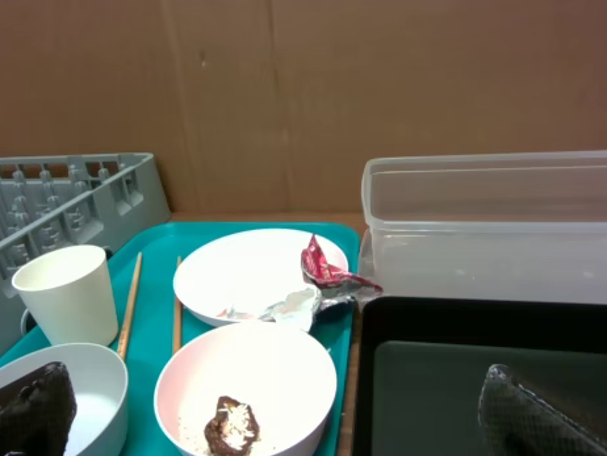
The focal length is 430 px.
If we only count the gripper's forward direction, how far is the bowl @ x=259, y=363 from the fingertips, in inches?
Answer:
approximately 7.3 inches
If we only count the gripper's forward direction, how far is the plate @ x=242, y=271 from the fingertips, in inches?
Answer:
approximately 14.2 inches
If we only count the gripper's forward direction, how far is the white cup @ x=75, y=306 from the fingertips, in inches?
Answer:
approximately 8.9 inches
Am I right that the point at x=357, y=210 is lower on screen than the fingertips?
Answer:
no
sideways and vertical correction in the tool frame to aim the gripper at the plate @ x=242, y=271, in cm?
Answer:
4.0 centimeters left; 17.7 centimeters down
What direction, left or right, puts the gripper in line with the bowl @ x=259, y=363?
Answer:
left
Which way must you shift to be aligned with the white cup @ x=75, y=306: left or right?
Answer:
left
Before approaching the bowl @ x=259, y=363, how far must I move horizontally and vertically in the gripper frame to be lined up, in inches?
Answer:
0.5 inches left; 6.2 inches down
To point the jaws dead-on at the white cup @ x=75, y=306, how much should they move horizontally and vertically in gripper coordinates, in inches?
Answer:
6.7 inches left; 5.4 inches down
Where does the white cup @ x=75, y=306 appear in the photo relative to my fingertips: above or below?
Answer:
above
